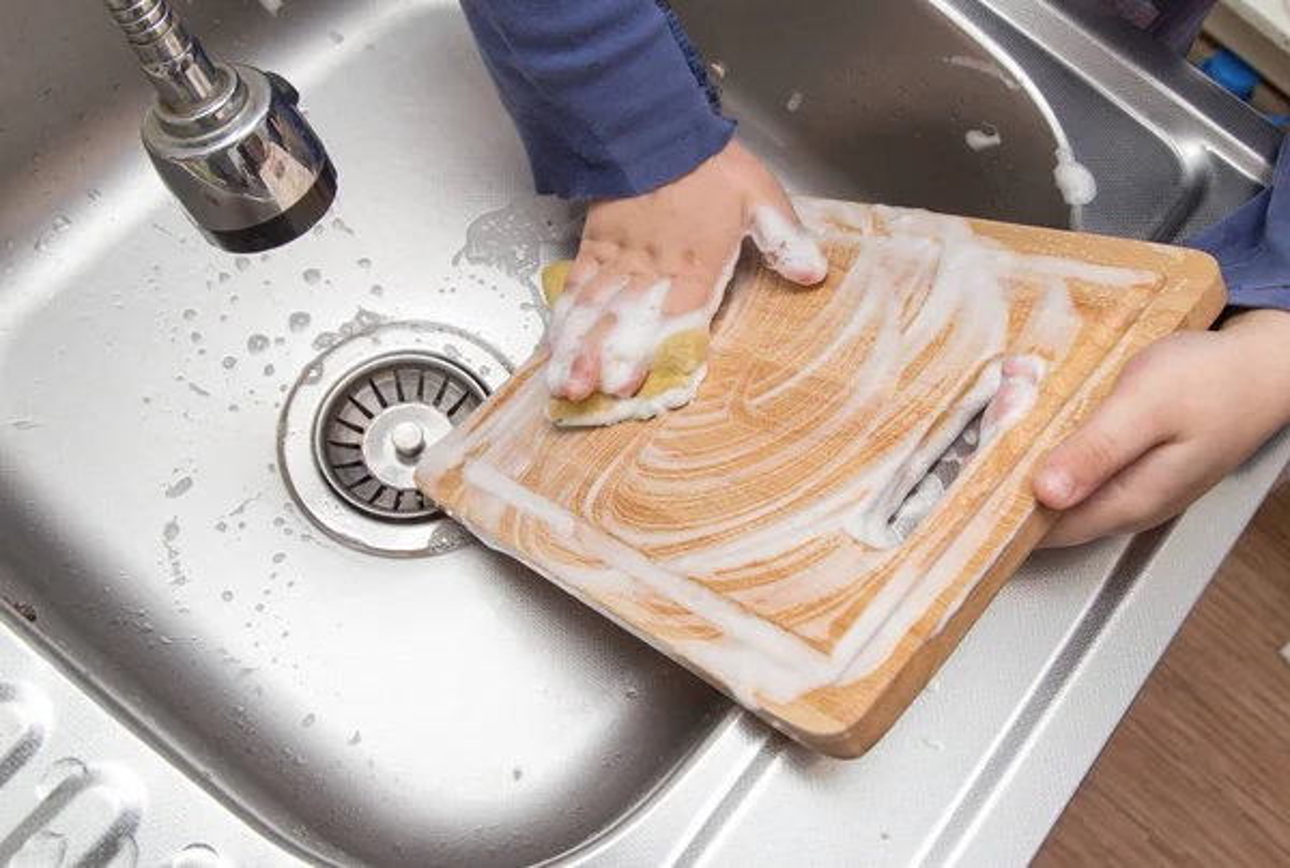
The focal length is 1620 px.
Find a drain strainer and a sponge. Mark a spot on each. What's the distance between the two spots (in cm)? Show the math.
Drain strainer: at (381, 432), depth ≈ 76.8 cm
Sponge: at (656, 385), depth ≈ 65.7 cm
Difference in the image plane ≈ 13.1 cm
Depth difference = 76.8 - 65.7 = 11.1 cm
Distance = √(difference in the image plane² + depth difference²) = √(13.1² + 11.1²) = 17.2 cm
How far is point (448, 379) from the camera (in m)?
0.785
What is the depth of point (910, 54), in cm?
74.7
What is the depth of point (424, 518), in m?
0.746
